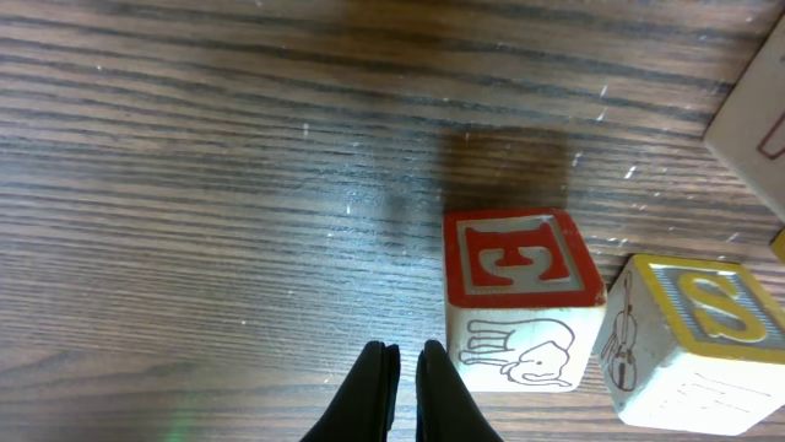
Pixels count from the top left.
I'd like the distance from the camera to the elephant cube at (524, 289). In inches, please. A rough figure will do.
3 inches
Determine whether the elephant cube at (524, 289) is narrower than 0.7 inches.
no
